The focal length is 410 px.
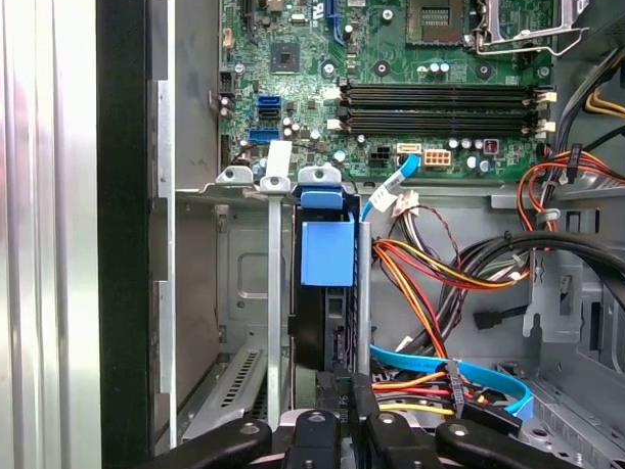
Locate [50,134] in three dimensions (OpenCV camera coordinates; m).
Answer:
(-0.210, -0.080, 0.324)

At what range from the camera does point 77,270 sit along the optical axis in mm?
329

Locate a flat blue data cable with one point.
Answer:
[482, 374]

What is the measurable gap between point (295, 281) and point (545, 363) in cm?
23.5

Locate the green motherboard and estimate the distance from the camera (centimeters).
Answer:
(399, 57), 29.5 centimeters

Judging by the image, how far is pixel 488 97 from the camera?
0.946 feet

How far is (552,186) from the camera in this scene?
279mm

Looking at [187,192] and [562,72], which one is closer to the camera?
[187,192]

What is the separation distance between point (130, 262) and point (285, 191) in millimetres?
64

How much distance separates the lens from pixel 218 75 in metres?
0.30

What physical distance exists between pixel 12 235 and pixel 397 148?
1.028ft

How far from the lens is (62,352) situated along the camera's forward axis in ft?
1.09

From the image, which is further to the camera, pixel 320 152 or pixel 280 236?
pixel 320 152

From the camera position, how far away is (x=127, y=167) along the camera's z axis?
0.15 metres

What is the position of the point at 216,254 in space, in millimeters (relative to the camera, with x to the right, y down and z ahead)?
(-74, 16, 315)

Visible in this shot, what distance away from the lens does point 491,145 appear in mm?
290

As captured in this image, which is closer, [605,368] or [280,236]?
[280,236]

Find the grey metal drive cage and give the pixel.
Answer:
(234,293)

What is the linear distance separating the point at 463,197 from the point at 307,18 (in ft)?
0.58

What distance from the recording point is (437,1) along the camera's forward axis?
0.955ft
